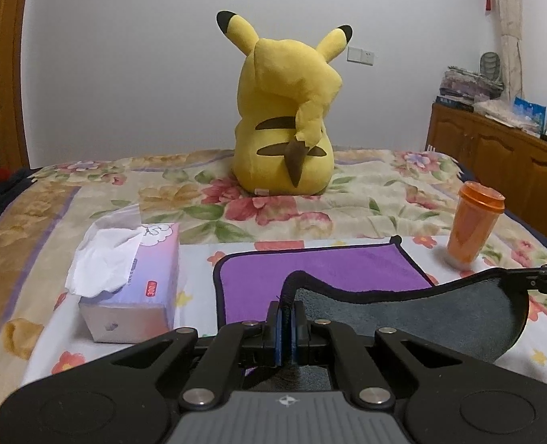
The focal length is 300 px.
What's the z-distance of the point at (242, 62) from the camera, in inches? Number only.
55.0
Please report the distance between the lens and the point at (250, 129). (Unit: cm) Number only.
64.2
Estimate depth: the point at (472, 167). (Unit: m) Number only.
1.427
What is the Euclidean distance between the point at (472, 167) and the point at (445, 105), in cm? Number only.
48.1
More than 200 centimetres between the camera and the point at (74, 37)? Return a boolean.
False
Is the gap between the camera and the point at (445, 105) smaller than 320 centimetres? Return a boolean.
True
